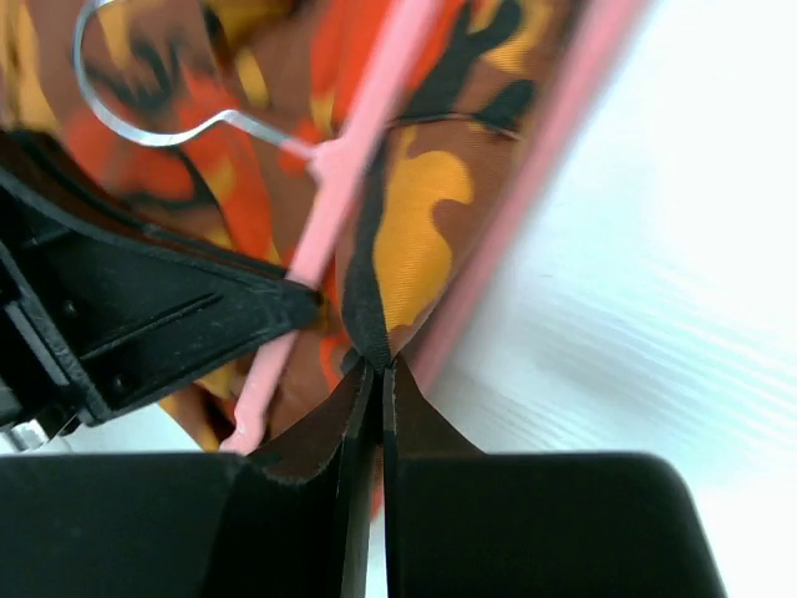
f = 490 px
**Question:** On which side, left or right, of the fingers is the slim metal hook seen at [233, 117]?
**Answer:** left

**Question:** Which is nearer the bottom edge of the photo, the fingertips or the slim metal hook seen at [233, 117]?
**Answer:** the fingertips

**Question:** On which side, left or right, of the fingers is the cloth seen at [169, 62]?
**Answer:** left

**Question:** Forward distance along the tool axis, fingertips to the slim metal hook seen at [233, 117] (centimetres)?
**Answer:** 15.2

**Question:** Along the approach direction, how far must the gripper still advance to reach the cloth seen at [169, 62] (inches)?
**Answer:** 7.4

